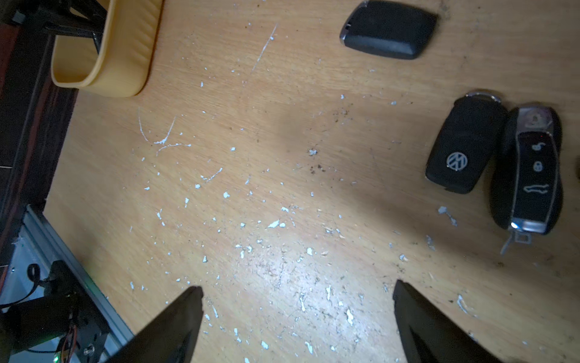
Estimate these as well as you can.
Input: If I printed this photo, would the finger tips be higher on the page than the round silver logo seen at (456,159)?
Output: No.
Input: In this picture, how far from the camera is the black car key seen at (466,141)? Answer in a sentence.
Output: The distance between the lens and the black car key seen at (466,141) is 14.1 cm.
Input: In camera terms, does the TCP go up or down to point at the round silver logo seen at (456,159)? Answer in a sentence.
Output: In my own camera frame, to point at the round silver logo seen at (456,159) I have to go up.
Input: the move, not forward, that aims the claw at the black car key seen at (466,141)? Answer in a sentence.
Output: In the wrist camera view, aligning the jaws with the black car key seen at (466,141) takes a move of 11.9 cm to the right and 4.7 cm up.
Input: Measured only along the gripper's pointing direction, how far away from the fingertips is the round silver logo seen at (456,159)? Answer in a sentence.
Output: In the pointing direction, the distance still to close between the jaws and the round silver logo seen at (456,159) is 7.2 cm.
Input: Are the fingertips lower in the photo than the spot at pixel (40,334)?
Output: No.
